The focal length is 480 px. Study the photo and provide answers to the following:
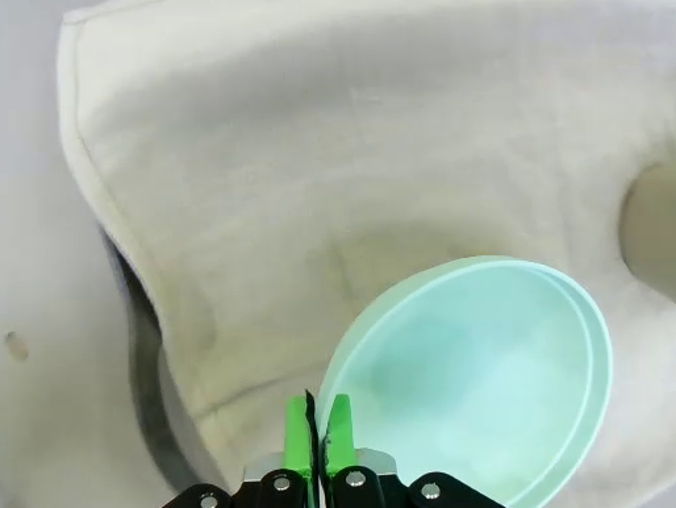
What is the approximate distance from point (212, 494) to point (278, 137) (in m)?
0.132

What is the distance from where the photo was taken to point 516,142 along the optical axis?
202mm

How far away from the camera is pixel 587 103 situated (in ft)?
0.663

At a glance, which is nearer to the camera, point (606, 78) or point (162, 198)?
point (162, 198)

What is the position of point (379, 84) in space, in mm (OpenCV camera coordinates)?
(16, -69, 186)

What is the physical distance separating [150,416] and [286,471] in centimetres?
9.3

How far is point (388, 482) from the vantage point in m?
0.106

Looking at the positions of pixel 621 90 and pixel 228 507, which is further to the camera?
pixel 621 90

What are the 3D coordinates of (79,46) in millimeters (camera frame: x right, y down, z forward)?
(-114, -93, 177)

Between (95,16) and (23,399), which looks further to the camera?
(23,399)

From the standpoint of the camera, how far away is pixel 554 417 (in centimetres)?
16.6

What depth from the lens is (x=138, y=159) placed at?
0.557ft

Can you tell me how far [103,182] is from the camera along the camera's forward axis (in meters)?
0.167

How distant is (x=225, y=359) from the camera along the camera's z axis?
7.74 inches

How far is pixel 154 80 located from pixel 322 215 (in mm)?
86

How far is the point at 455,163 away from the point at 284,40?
0.088 meters

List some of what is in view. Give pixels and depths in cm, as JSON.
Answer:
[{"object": "mint green bowl", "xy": [484, 386], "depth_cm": 16.4}, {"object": "beige mat", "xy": [380, 121], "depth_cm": 19.0}]

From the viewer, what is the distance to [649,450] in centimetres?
23.6
